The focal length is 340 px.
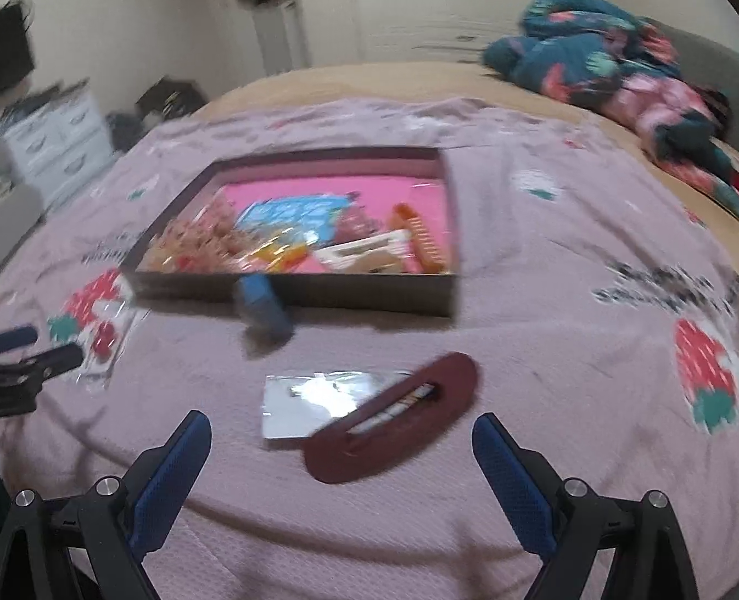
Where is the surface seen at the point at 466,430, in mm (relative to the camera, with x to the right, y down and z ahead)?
(55, 72, 173)

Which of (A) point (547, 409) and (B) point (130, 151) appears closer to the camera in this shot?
(A) point (547, 409)

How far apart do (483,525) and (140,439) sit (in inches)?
8.40

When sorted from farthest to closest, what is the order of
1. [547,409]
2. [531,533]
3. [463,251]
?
[463,251], [547,409], [531,533]

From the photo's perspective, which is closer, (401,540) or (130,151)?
(401,540)

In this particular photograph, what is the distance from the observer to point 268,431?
0.172 metres

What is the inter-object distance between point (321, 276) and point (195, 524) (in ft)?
0.585

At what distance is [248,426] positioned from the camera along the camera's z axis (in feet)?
0.600

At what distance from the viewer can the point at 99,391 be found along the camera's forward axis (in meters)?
0.198

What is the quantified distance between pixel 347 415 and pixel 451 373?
0.203 feet

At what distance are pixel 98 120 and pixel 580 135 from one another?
1.836m

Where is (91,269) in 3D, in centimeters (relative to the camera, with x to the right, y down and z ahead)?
(-35.0, -4.7, 32.1)

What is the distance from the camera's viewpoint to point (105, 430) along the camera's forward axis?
17.2cm

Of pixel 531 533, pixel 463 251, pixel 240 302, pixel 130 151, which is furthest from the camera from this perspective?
pixel 130 151

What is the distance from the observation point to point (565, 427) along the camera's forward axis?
0.163 m

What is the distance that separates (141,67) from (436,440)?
9.011 ft

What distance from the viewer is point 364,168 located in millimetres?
394

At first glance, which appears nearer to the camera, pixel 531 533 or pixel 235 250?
pixel 531 533

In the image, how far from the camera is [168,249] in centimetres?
27.8

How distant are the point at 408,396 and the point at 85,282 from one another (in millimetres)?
394

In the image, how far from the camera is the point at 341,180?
1.286ft

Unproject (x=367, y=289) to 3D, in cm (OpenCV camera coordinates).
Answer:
(-0.2, -0.7, 23.3)

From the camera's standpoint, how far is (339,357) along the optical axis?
8.60 inches
